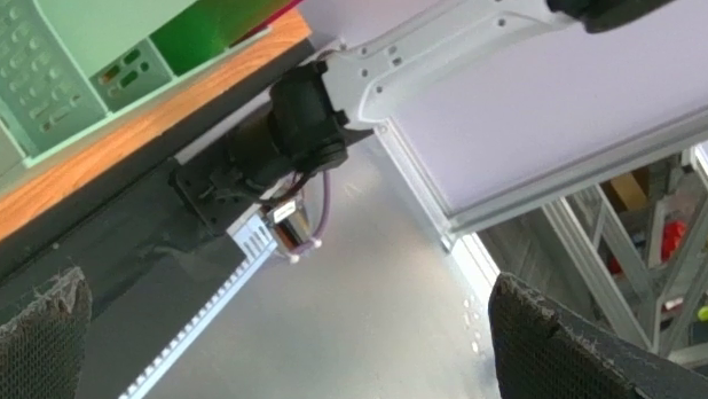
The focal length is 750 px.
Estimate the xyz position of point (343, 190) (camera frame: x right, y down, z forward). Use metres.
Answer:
(-0.015, -0.010, 0.854)

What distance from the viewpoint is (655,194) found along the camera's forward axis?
4.189m

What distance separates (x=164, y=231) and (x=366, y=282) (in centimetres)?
27.2

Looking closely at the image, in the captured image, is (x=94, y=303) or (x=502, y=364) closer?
(x=502, y=364)

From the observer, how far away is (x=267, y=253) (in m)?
0.716

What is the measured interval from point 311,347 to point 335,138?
0.699ft

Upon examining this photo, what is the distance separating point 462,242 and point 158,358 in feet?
1.802

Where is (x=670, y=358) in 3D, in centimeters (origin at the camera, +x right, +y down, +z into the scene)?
(124.5, 62.8, 305.9)

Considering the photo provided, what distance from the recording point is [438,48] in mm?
572

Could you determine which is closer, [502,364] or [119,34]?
[502,364]

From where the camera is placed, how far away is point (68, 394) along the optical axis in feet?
0.441

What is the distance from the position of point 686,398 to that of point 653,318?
11.504ft

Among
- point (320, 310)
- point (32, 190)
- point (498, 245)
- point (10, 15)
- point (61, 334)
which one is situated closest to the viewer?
point (61, 334)

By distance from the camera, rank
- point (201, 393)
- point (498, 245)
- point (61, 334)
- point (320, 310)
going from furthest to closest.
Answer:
point (498, 245), point (320, 310), point (201, 393), point (61, 334)

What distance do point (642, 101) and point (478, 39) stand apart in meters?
0.389

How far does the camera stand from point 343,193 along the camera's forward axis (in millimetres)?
854

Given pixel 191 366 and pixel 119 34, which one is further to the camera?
pixel 191 366

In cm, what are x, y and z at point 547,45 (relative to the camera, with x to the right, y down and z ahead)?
(21.9, -17.8, 87.4)

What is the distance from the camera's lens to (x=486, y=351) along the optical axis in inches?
38.23

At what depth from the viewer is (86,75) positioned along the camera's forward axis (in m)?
0.527

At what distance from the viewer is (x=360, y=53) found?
607 millimetres

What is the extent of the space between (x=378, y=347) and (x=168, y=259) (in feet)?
0.914

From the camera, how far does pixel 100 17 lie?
50.9 cm
